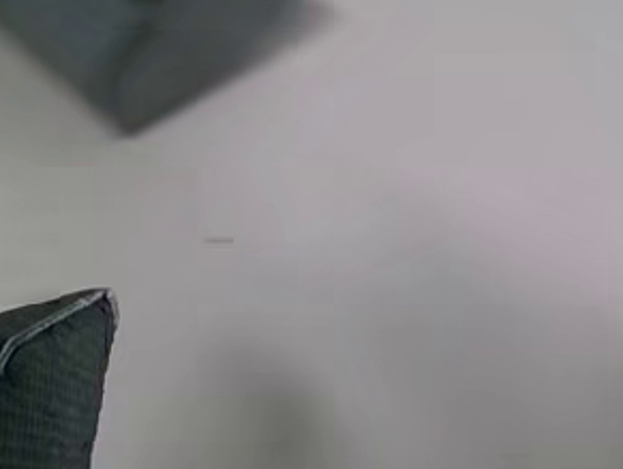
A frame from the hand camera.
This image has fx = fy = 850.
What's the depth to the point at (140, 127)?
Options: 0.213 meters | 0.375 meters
0.213 meters
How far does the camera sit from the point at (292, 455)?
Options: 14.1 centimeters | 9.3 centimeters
14.1 centimeters
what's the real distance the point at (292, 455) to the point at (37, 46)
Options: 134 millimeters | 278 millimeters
134 millimeters
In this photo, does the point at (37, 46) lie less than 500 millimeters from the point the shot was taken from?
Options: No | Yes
Yes
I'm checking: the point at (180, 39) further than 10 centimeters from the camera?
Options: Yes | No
Yes
